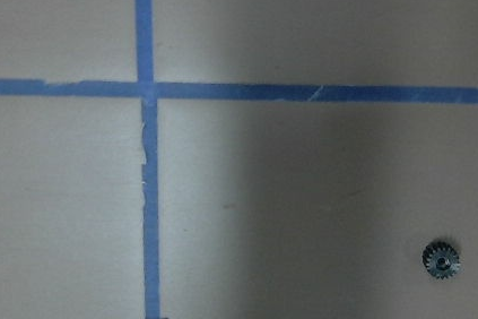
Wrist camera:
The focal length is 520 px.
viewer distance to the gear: 336 mm
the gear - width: 25 mm
